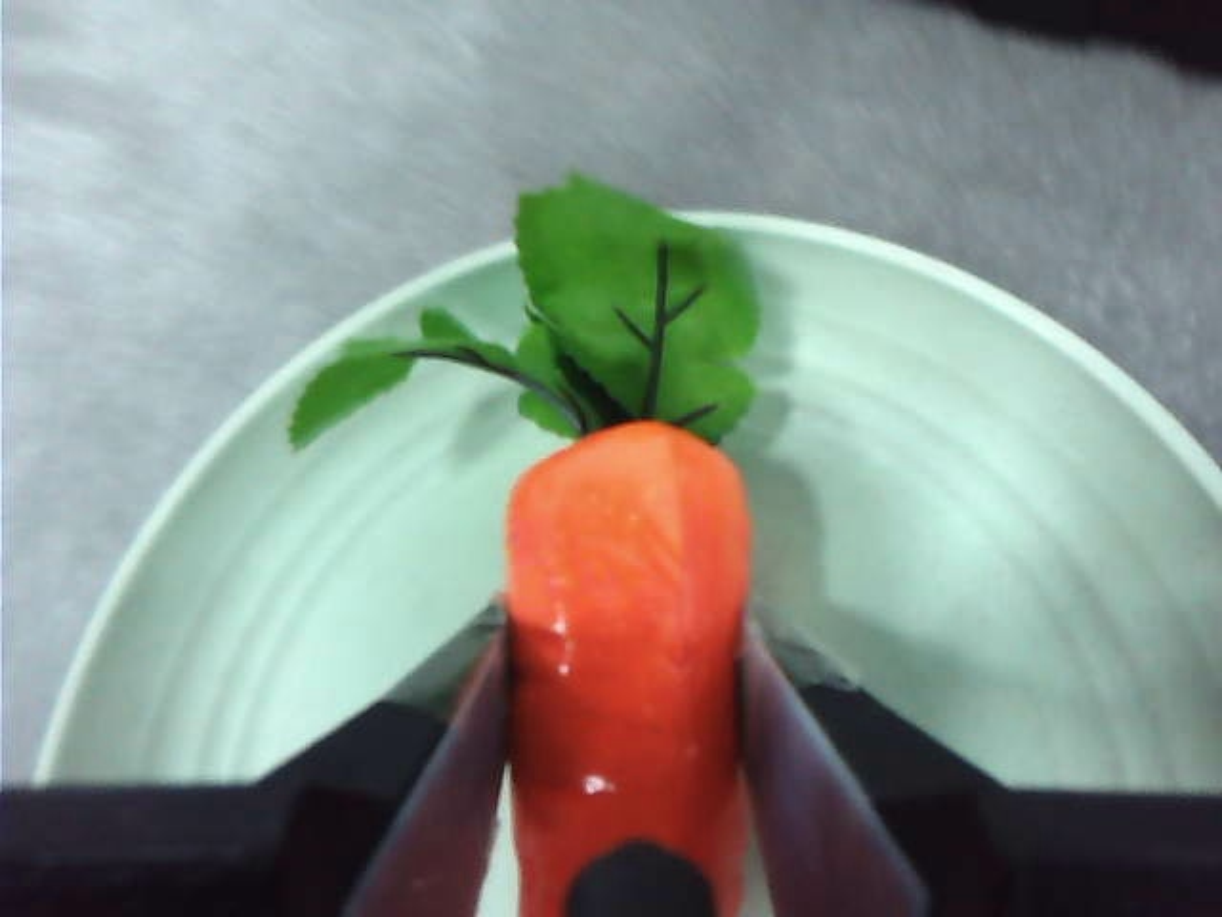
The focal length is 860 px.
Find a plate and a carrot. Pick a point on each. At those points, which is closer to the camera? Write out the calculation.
Plate: pixel (990, 520), depth ~ 14.6 cm
Carrot: pixel (631, 524), depth ~ 11.8 cm
Comparison: 11.8 < 14.6
Closer: carrot
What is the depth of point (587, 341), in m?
0.14
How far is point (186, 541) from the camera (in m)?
0.17
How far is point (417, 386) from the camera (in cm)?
18.9
